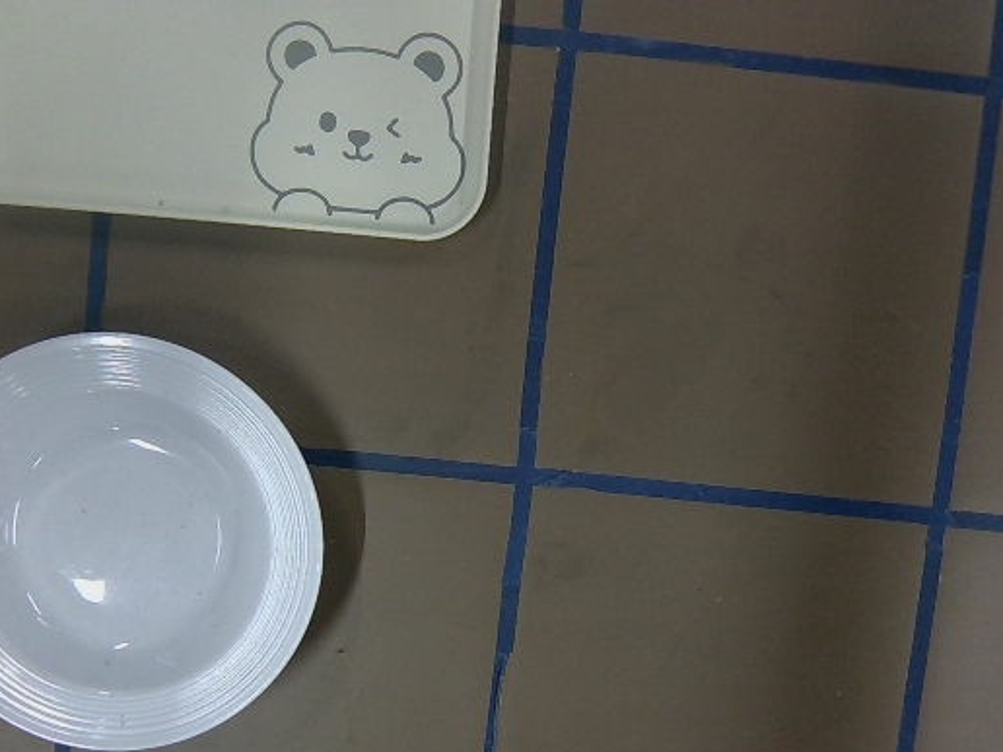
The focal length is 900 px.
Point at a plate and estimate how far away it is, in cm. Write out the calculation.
Location: (113, 533)
Edge pixels: (110, 335), (110, 749)
Size in the image = 749 - 335 = 414 px
Actual size ~ 22.3 cm
Distance = focal length * actual size / size in the image = 900 * 22.3 / 414 = 48.5 cm
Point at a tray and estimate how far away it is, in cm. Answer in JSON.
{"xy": [311, 115], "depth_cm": 49.0}
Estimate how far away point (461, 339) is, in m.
0.505
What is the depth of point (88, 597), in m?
0.506
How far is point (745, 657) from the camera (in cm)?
52.2
